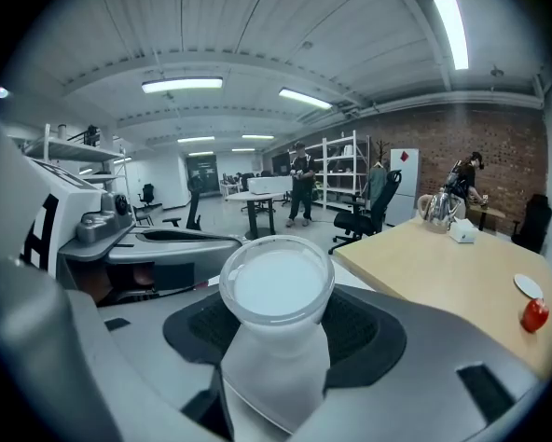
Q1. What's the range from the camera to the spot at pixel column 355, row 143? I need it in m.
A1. Its depth is about 2.50 m.

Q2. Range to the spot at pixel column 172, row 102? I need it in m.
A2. Looks like 1.92 m.

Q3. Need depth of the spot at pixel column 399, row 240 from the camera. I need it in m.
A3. I'd estimate 0.50 m.

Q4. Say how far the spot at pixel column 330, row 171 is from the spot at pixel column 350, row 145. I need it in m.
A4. Looks like 0.94 m.

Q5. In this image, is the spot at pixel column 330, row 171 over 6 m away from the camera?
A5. No

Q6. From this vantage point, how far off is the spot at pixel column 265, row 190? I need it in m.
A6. The camera is 2.13 m from the spot at pixel column 265, row 190.

